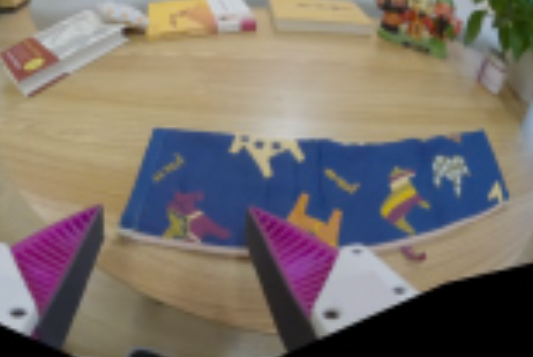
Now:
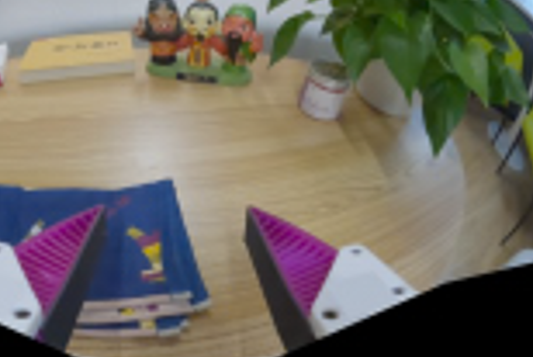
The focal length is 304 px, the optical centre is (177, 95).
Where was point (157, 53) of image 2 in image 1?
[388, 22]
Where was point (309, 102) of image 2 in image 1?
[487, 77]
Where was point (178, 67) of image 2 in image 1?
[402, 36]
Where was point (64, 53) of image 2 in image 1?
[310, 10]
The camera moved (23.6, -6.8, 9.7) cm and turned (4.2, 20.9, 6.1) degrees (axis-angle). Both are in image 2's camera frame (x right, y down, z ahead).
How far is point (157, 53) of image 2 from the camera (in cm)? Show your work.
In image 1: (388, 22)
Lens distortion: too large to triangulate
Depth by eye ≈ 50.3 cm
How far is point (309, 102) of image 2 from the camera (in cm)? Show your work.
In image 1: (487, 77)
Lens distortion: too large to triangulate
Depth by eye ≈ 41.7 cm
